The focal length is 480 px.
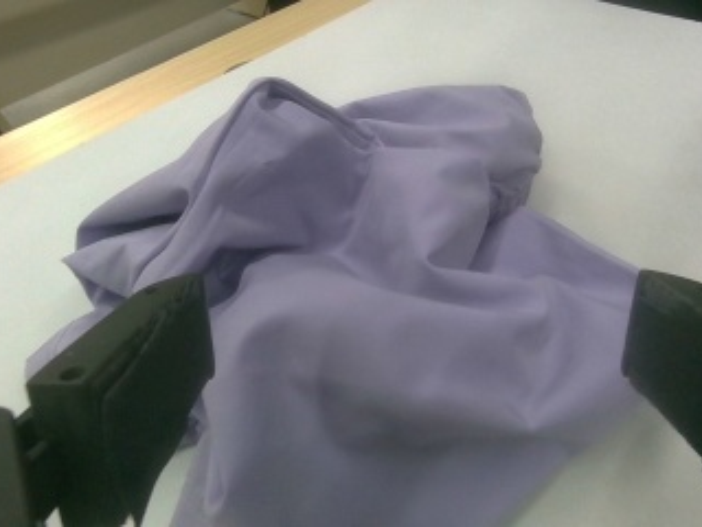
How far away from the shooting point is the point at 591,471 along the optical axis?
0.16 meters

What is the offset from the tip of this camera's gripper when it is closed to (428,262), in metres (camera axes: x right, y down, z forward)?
(0.011, -0.008, 0.036)

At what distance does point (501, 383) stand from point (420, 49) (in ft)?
1.02

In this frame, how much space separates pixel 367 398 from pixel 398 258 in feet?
0.16

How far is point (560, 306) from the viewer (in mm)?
150

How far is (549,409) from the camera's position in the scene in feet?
0.42

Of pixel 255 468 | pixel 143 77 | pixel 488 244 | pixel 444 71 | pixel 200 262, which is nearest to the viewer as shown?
pixel 255 468

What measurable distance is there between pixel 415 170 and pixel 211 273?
0.263ft

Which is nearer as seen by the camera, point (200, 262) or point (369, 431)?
point (369, 431)

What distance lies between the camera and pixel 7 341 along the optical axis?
0.708 feet

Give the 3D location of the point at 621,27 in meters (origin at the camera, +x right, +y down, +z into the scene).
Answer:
(0.219, -0.191, 0.374)

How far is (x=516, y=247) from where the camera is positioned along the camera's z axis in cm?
18.8

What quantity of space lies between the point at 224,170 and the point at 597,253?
0.445ft

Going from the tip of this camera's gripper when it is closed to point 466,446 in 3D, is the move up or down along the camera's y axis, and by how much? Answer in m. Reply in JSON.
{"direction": "down", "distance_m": 0.045}

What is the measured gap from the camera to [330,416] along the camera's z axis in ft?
0.44

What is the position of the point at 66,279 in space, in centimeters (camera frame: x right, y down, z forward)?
(-13.9, 0.8, 23.7)

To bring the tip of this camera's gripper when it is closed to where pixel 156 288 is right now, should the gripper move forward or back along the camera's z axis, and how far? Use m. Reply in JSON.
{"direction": "back", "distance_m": 0.024}

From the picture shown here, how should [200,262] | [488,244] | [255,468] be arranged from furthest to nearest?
[488,244]
[200,262]
[255,468]

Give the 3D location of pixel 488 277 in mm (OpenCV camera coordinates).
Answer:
(44, 5, 151)

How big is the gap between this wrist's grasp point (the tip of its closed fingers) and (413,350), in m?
0.02

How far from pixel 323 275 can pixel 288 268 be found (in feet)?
0.05

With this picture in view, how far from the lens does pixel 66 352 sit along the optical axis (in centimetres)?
6.8

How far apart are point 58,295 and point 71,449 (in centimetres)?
19.9

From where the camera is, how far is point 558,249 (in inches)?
7.09

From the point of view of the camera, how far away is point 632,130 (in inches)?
11.29

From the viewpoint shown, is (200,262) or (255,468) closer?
(255,468)

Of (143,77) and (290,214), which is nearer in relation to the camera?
(290,214)
